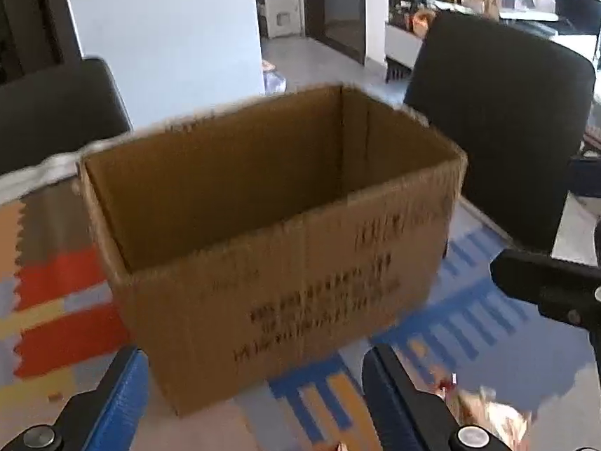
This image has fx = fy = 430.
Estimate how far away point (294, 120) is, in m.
0.352
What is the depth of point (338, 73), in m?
2.709
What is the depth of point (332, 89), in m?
0.349
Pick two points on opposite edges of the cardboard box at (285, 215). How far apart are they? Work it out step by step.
Real size ~ 20.3 cm
Edges: (246, 105), (334, 350)
Size in the image = sqrt((334 - 246)**2 + (350 - 105)**2) = 260 px
